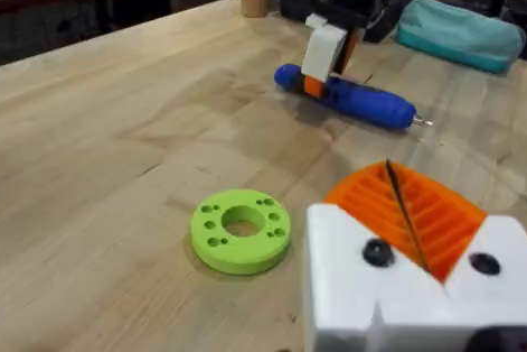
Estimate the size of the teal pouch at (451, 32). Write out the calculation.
True size ≈ 23.3 cm
Edges: (400, 17), (519, 53)
Size in pixels = sqrt((519 - 400)^2 + (53 - 17)^2) = 124 px
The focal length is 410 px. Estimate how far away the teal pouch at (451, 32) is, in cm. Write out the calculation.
Depth = focal length * true size / size in pixels = 410 * 23.3 / 124 = 77.0 cm
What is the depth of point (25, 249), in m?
0.330
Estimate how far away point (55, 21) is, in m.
2.486
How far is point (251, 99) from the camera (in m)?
0.577
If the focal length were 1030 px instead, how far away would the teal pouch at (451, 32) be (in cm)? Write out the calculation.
Depth = focal length * true size / size in pixels = 1030 * 23.3 / 124 = 193.5 cm
